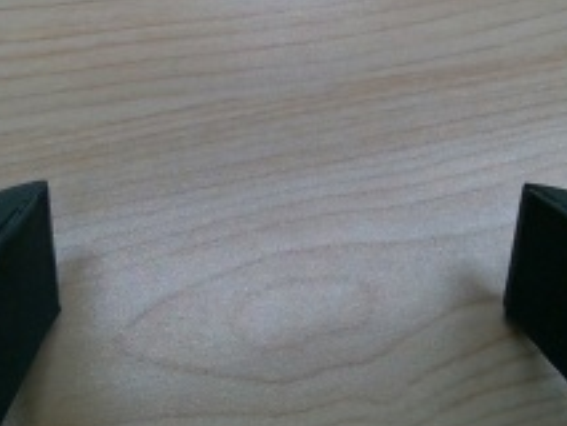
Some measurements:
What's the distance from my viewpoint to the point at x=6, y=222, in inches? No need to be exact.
3
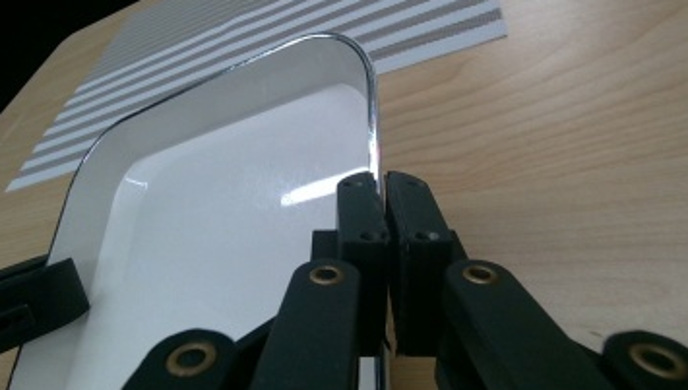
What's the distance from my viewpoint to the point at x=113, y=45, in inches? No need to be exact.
20
